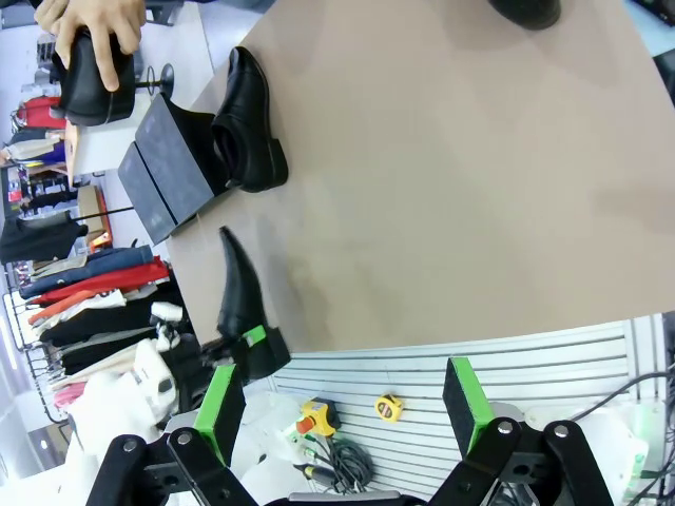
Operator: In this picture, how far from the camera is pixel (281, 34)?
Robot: 54.2 cm.
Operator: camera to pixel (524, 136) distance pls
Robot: 34.5 cm.
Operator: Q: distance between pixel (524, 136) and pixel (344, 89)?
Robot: 25.8 cm.
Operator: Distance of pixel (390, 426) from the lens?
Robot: 80.2 cm.
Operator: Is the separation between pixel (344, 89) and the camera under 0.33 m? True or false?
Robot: False.
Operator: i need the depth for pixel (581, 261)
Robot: 33.3 cm.
